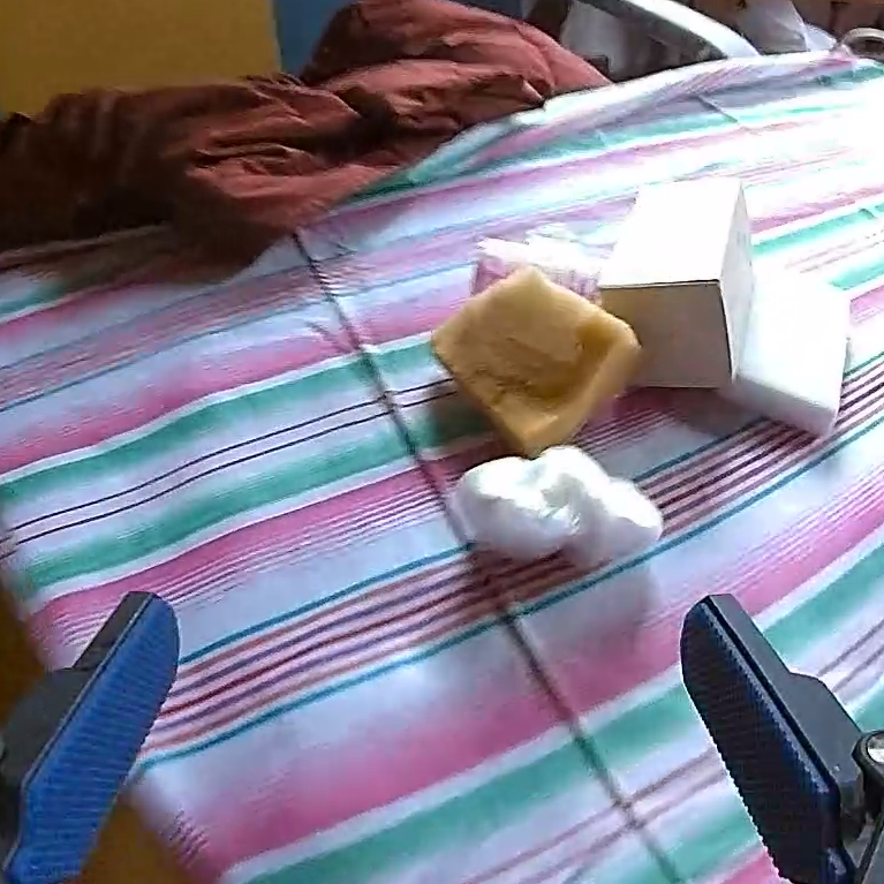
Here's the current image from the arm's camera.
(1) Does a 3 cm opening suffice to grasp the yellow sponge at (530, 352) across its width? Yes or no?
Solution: No.
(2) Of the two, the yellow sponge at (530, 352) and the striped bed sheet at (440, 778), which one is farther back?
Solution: The yellow sponge.
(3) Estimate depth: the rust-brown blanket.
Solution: 35 cm.
